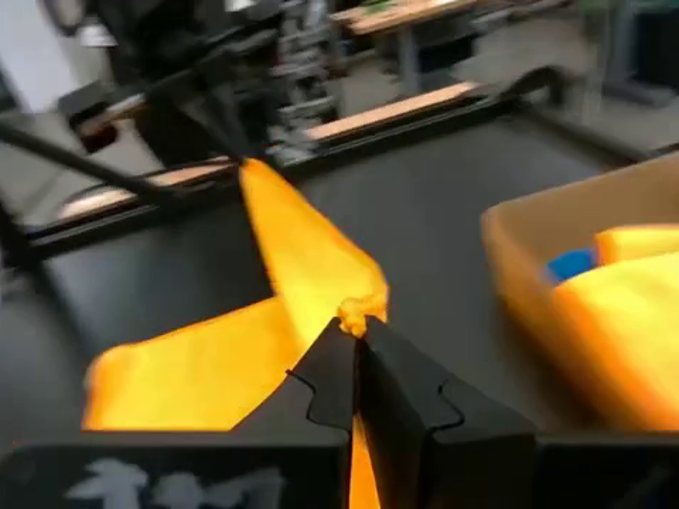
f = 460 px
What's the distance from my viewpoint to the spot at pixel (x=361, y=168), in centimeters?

About 61.5 cm.

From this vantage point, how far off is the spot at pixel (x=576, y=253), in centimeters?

About 32.7 cm.

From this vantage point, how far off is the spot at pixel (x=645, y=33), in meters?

About 2.594 m.

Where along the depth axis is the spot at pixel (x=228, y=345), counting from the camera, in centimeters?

About 38.2 cm.

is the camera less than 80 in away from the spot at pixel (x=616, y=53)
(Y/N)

N.

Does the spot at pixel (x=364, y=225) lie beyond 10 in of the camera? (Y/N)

Y.

